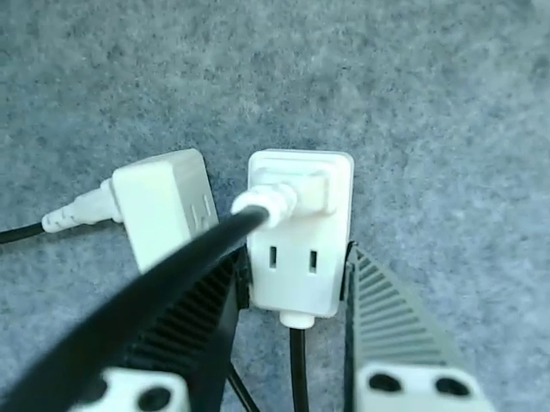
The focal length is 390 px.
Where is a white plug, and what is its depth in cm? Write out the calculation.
Position in the image: (296, 252)
Opposite edges: (284, 324), (295, 150)
Apparent size = sqrt((295 - 284)**2 + (324 - 150)**2) = 174 px
True size ~ 5.7 cm
Depth = focal length * true size / apparent size = 390 * 5.7 / 174 = 12.8 cm
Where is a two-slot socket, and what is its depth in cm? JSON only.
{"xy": [271, 249], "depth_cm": 12.3}
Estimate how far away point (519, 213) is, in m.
0.126
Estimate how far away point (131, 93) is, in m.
0.139
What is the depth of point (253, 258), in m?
0.124
